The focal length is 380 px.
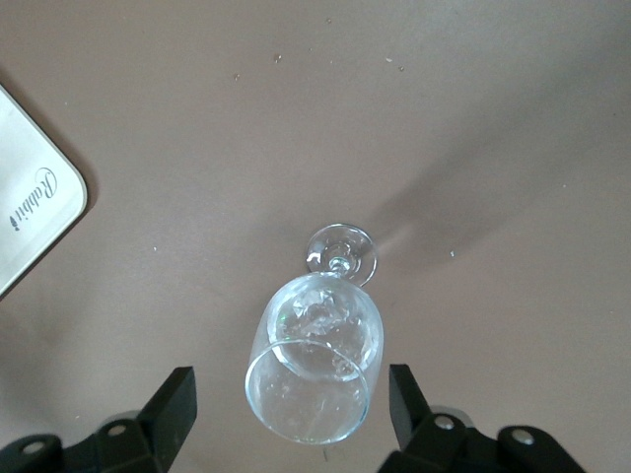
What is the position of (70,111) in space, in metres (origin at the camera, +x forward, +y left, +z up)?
(0.377, 0.246, 0.126)

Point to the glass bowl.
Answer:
[319, 317]

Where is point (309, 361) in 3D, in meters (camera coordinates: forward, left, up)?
(0.175, 0.004, -0.056)

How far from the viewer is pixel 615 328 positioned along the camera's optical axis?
1.157 feet

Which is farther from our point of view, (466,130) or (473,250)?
(473,250)

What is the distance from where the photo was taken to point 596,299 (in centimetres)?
34.7

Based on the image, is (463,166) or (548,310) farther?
(548,310)

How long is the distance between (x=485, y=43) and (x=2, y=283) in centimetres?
57.1

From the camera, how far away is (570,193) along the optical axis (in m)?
0.325

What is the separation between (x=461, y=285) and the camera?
1.195 feet

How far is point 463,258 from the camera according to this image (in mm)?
357

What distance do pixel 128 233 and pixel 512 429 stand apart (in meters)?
0.400

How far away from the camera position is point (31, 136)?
389 mm

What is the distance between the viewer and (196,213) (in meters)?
0.387

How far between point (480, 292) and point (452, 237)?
0.202 feet

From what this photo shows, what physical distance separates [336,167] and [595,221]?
23.1cm

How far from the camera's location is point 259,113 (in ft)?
1.141
